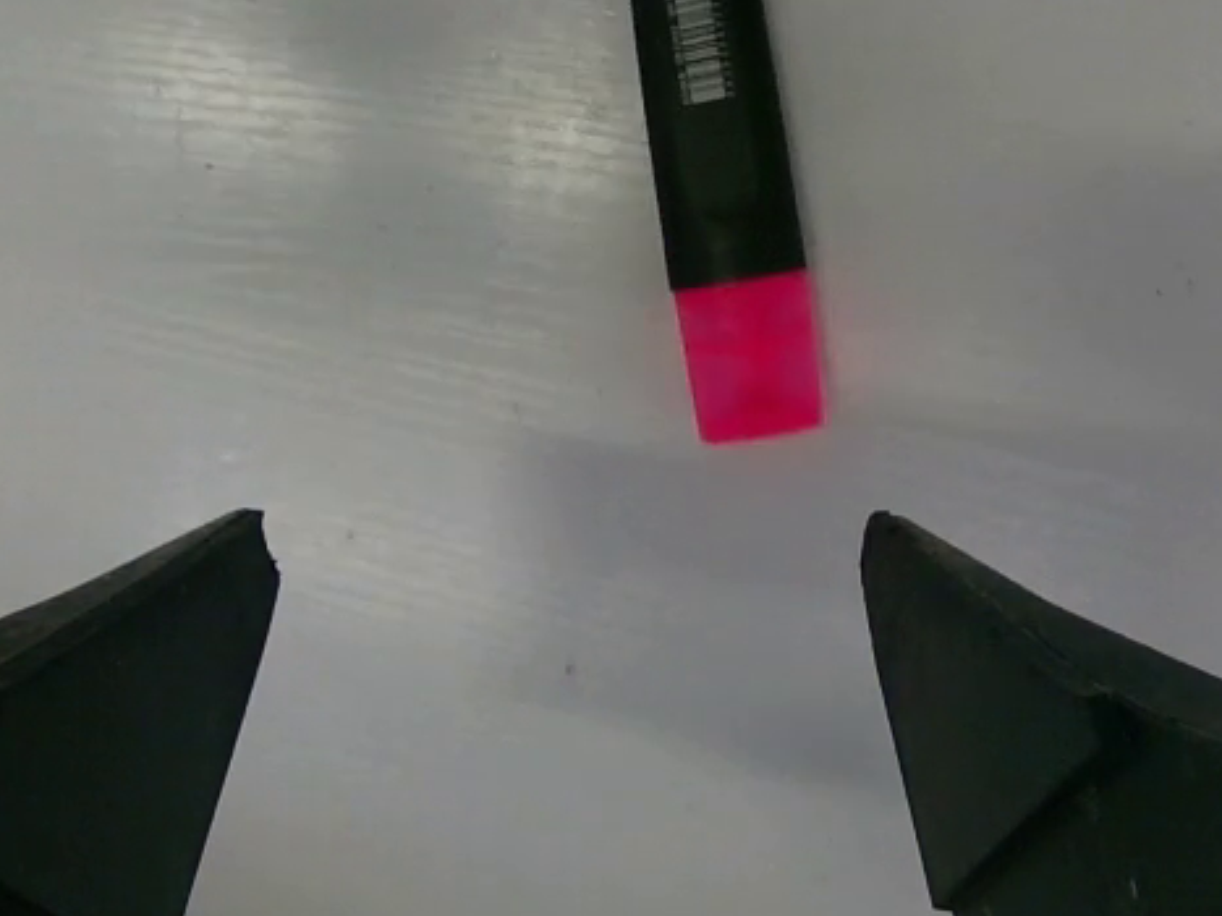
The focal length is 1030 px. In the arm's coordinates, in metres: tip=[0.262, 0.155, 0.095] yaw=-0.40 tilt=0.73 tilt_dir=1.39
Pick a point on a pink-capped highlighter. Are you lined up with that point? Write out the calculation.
Pink-capped highlighter: at (723, 166)
Going straight down, the gripper lands at: (644, 437)
Error right in the image ≈ 0.016 m
Error up in the image ≈ 0.057 m
Image right, in the arm's axes = (cos(yaw), sin(yaw)) = (cos(-0.40), sin(-0.40)) = (0.921, -0.389)
Image up, in the arm's axes = (-sin(yaw), cos(yaw)) = (0.389, 0.921)
Move = error right × image right + error up × image up = 0.016 × (0.921, -0.389) + 0.057 × (0.389, 0.921) = (0.037, 0.046) m
New position = tip + move = (0.262, 0.155) + (0.037, 0.046) = (0.299, 0.201) m
Length of the move = √(0.037² + 0.046²) = 0.059 m
Lined up (within 0.02 m)? 0.059 ≥ 0.02, so no
